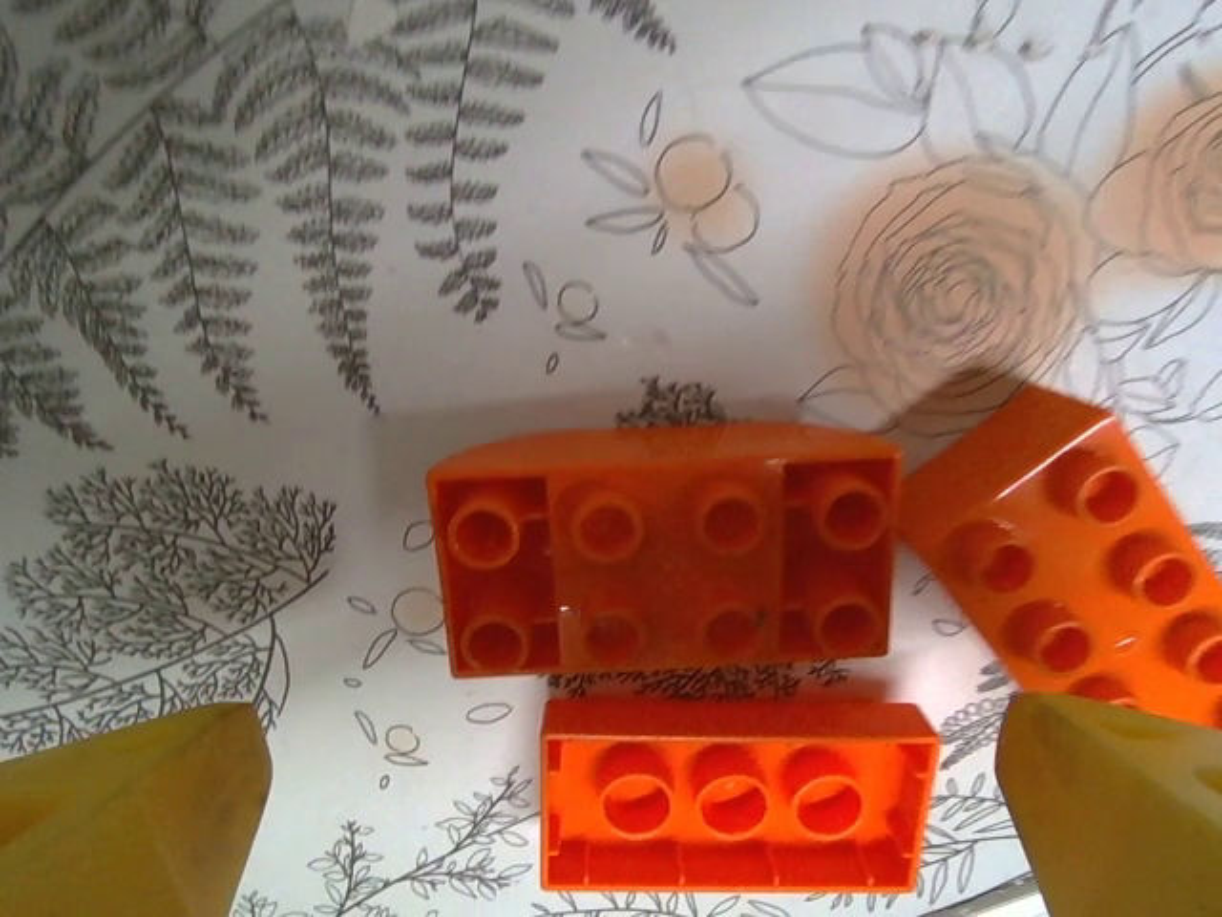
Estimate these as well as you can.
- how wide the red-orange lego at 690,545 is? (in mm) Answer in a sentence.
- The true width of the red-orange lego at 690,545 is 34 mm.
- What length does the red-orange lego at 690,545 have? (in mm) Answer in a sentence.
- Measured along its longest side, the red-orange lego at 690,545 is about 62 mm.
